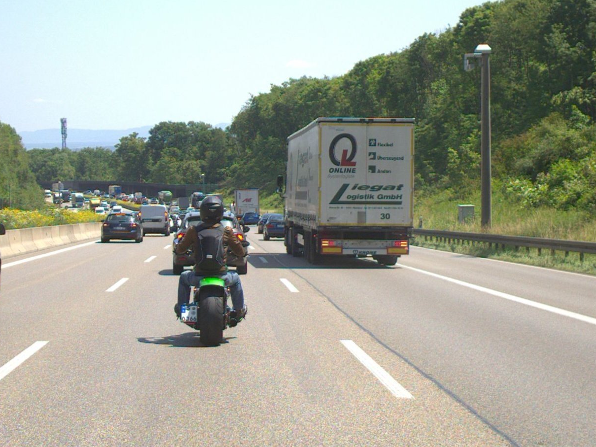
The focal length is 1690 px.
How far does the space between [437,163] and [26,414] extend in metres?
32.6

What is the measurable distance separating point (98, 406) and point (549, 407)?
3535mm

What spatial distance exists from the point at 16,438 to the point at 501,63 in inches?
2441

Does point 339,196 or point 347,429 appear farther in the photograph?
point 339,196

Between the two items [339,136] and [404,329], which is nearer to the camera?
[404,329]

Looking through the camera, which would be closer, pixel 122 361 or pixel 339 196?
pixel 122 361

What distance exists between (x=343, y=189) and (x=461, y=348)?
83.8 feet

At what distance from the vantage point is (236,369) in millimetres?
16147

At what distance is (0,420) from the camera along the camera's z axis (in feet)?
39.9

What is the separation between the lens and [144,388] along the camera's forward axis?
47.4 feet

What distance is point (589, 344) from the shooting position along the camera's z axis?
19.6m

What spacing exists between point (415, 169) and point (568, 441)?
33.0 m

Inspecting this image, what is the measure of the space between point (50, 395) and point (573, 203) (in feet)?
188

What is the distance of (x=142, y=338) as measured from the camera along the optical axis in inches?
792

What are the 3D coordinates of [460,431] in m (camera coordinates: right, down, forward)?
(1.13, 1.44, 11.78)

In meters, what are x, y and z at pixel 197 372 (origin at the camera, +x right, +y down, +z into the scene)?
(-0.95, 1.40, 15.84)

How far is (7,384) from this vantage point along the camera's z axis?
14.7 meters

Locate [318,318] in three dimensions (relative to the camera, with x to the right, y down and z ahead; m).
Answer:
(0.28, 1.34, 24.01)

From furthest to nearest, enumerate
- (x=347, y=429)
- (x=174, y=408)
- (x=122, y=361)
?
1. (x=122, y=361)
2. (x=174, y=408)
3. (x=347, y=429)

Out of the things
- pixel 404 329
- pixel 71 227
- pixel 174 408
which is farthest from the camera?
pixel 71 227

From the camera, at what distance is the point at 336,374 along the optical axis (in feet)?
51.7

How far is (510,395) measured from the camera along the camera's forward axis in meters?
14.1

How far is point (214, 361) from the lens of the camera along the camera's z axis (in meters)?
17.1
